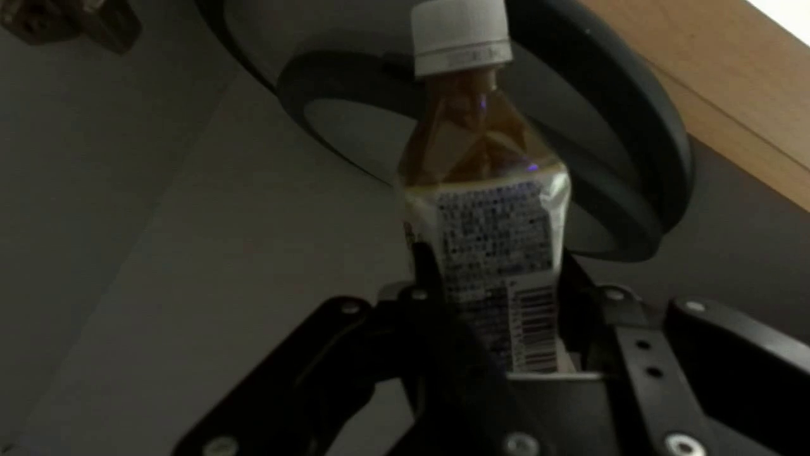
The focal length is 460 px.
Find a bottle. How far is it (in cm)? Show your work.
Position in the image: (485, 182)
Opposite edges: (398, 185), (570, 186)
Span in the image = √((570 − 398)² + (186 − 185)²) = 172 px
Real span ≈ 5.2 cm
Depth = focal length × real span ÷ span in the image = 460 × 5.2 ÷ 172 = 13.9 cm
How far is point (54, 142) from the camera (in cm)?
22.6
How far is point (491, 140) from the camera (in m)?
0.138
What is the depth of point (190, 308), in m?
0.390
